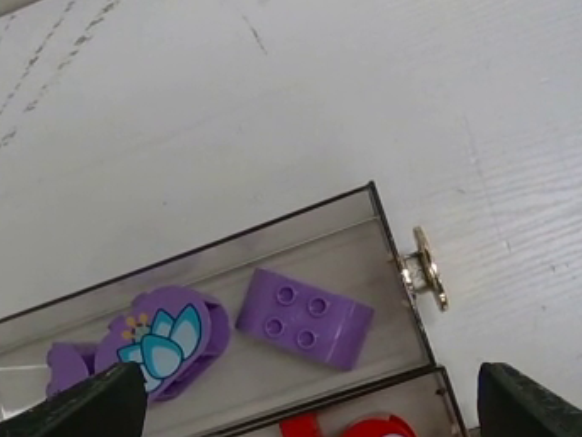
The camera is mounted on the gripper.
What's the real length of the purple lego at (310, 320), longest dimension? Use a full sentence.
Tip to tip, the purple lego at (310, 320) measures about 60 millimeters.

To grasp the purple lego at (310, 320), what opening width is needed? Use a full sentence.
The estimated width of the purple lego at (310, 320) is 31 millimeters.

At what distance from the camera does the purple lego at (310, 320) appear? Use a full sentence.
The depth of the purple lego at (310, 320) is 310 millimeters.

